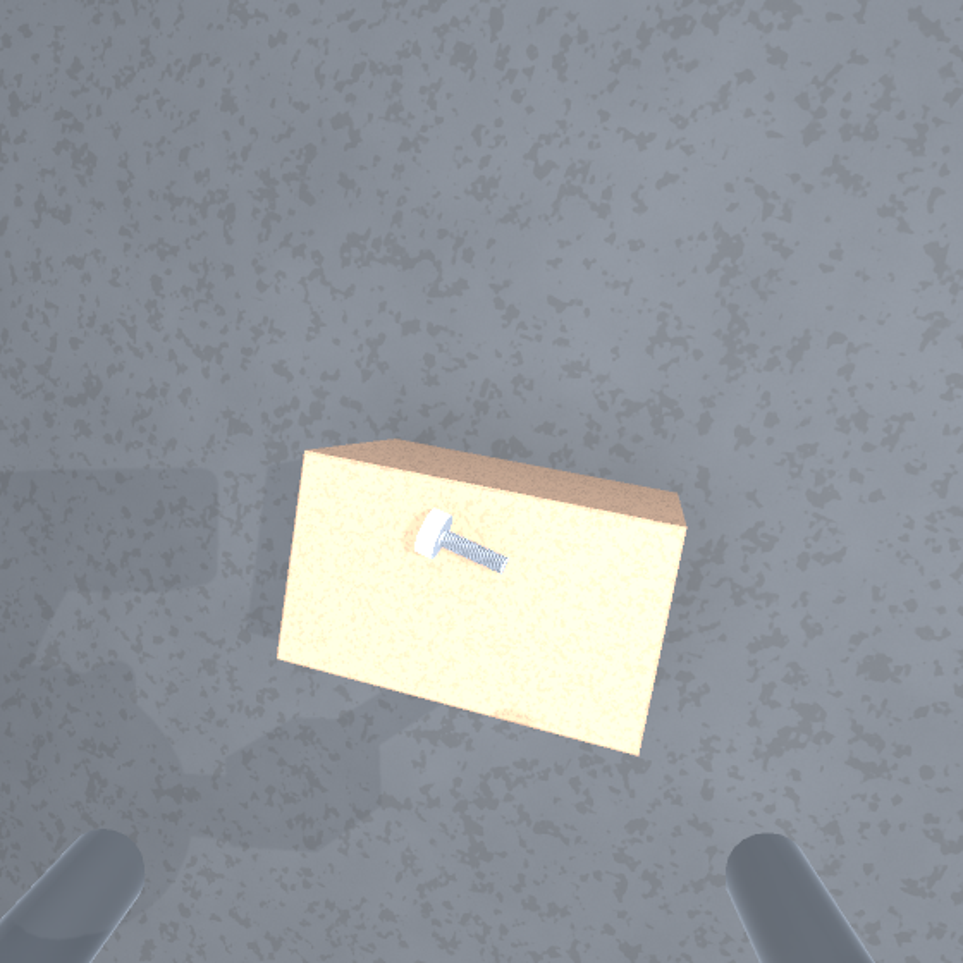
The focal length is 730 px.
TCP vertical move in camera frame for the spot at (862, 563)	up
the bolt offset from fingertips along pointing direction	9 cm
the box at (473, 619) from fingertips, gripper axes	right 0 cm, up 1 cm, forward 9 cm
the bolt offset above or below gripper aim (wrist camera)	up 3 cm
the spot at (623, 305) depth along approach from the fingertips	16 cm
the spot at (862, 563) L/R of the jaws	right
